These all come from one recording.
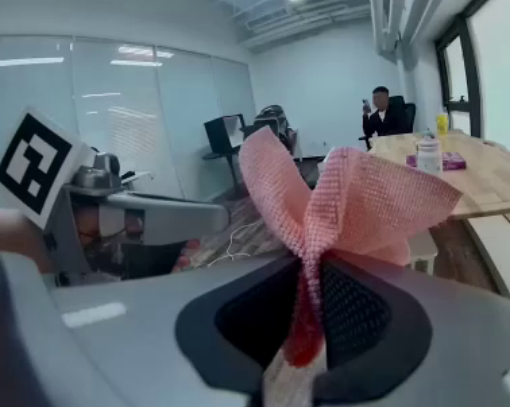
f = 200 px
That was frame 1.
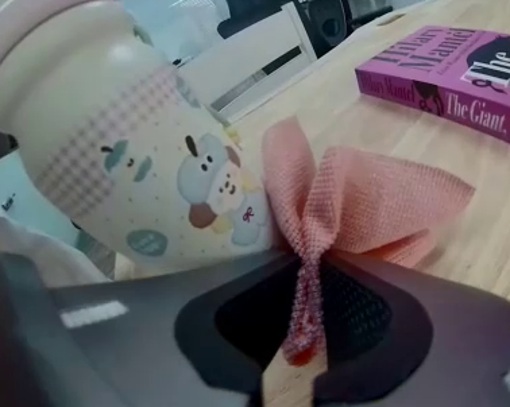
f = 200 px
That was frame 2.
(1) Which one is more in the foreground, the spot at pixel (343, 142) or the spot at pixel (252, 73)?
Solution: the spot at pixel (343, 142)
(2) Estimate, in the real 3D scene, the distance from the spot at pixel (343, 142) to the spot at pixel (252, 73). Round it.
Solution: ~37cm
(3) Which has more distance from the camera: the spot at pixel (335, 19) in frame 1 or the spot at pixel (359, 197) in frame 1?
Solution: the spot at pixel (335, 19) in frame 1
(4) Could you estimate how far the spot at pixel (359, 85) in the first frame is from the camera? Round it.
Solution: ~291cm
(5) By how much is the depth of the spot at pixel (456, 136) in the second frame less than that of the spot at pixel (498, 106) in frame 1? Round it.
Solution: 60cm
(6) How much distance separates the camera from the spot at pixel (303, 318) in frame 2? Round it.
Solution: ~11cm
